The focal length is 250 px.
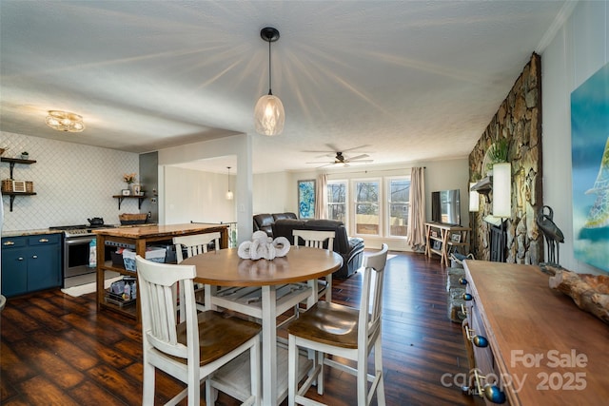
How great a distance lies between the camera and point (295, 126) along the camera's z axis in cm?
372

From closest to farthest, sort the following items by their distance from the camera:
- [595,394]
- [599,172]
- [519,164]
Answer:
[595,394], [599,172], [519,164]

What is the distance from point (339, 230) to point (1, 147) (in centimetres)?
529

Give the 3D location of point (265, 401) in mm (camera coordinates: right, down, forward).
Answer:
(-223, 1150, 1451)

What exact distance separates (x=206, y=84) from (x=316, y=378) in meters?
2.68

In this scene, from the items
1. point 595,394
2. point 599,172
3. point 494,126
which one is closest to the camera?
point 595,394

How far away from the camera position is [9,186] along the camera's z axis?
368 centimetres

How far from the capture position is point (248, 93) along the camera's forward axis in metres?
2.60

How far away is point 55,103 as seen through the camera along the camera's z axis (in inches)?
110

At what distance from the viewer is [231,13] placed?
1.52m

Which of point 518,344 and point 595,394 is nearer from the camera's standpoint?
point 595,394

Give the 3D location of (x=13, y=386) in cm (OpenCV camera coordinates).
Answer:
(-203, 128, 175)

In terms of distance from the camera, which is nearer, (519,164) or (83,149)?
(519,164)

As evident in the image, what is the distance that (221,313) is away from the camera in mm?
1672

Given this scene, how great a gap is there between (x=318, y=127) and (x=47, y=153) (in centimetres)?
454

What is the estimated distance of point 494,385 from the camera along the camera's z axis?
2.31ft

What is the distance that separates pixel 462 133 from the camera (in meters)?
4.08

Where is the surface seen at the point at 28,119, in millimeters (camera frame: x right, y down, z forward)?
(-3625, -1098, 3291)

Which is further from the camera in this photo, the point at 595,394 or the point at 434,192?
the point at 434,192

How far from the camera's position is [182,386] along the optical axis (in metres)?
1.79

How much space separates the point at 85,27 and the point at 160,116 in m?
1.65

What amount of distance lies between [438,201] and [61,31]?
21.9 feet

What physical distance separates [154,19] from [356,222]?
674cm
